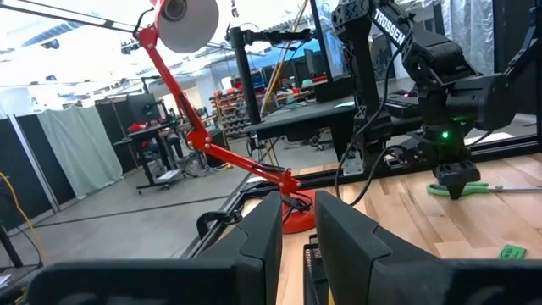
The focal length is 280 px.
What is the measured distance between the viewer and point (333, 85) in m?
1.290

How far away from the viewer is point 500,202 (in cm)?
45.7

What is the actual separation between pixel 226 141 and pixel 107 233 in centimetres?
219.7

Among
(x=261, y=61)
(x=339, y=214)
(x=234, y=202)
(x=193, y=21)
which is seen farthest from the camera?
(x=261, y=61)

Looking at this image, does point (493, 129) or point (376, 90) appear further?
point (376, 90)

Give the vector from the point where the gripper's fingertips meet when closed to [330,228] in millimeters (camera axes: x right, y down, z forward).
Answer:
(7, 3, -28)

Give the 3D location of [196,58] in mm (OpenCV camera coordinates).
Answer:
(-1366, -1715, 4825)

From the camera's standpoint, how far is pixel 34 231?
352.4 cm

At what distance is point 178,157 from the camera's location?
4.698 meters

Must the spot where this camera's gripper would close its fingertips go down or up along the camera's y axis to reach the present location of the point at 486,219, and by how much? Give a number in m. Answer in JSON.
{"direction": "down", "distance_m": 0.082}

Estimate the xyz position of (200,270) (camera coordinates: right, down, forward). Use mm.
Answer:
(-9, 15, 35)

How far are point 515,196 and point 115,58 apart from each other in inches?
226.80

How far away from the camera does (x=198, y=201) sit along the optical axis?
11.091 feet

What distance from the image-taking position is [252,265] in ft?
0.150

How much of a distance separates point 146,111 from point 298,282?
4620 millimetres

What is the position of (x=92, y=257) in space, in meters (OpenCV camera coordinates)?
(-1.742, 0.990, 2.616)

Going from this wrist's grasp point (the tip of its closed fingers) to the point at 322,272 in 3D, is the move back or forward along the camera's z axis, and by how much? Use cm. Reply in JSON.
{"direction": "forward", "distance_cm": 29.1}

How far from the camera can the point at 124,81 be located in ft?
16.361

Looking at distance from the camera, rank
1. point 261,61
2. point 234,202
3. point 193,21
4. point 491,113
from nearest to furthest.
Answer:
point 491,113 < point 193,21 < point 234,202 < point 261,61

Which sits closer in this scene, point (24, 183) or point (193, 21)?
point (193, 21)

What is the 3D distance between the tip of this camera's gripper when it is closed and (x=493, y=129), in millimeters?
395

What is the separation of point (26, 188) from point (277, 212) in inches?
202.22

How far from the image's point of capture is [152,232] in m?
2.839

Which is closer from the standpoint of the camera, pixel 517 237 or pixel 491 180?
pixel 517 237

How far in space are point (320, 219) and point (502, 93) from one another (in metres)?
0.417

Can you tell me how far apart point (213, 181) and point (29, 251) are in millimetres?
2232

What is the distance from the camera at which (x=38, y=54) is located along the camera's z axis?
14.272 feet
